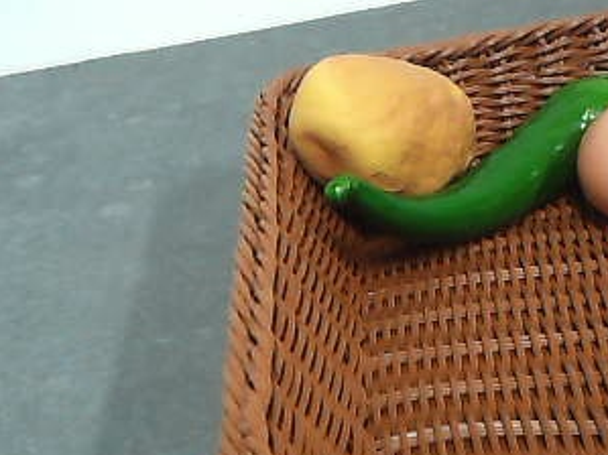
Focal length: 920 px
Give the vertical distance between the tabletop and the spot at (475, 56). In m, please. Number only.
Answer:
0.058
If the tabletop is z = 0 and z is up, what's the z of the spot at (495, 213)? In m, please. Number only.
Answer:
0.025
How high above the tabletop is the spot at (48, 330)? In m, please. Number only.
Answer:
0.000
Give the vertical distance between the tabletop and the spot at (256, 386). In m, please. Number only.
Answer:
0.062
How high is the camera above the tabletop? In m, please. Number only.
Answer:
0.207
